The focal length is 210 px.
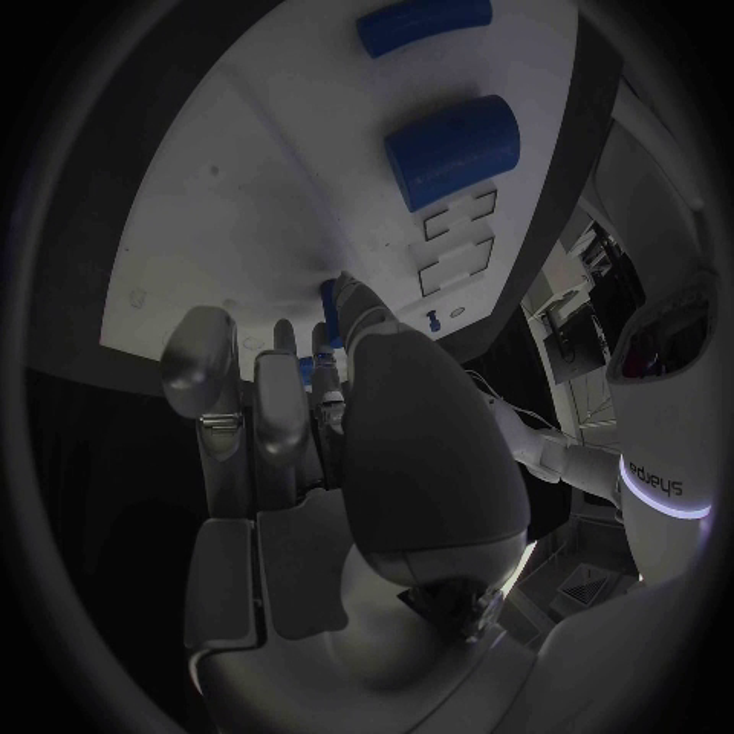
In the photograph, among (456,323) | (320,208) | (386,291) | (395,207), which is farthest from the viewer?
(456,323)

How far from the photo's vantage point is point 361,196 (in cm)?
10.4

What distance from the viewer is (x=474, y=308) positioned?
0.939 ft

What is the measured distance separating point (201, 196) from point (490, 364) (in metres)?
1.48

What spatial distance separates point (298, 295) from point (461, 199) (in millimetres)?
123

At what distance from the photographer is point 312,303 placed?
15.6 centimetres

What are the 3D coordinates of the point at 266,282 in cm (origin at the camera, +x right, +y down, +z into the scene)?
(-6.1, -4.3, 11.9)

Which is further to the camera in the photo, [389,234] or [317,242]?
[389,234]

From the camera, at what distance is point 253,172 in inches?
2.52

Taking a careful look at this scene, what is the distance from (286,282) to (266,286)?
1.3cm

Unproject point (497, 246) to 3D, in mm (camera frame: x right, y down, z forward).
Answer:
(139, -97, 170)

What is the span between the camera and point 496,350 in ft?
3.99

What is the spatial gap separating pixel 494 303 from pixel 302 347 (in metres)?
0.31

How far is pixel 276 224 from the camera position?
90 millimetres

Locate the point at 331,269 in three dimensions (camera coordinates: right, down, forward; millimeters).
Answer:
(-21, -52, 132)

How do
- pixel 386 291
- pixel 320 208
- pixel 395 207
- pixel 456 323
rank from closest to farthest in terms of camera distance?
pixel 320 208, pixel 395 207, pixel 386 291, pixel 456 323

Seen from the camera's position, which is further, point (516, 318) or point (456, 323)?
point (516, 318)

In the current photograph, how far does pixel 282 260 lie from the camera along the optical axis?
4.36 inches

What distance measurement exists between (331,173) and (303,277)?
0.06m

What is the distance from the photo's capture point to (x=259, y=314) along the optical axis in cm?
14.6

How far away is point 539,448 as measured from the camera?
41.7cm

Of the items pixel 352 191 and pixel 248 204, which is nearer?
pixel 248 204

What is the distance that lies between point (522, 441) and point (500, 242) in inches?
17.73
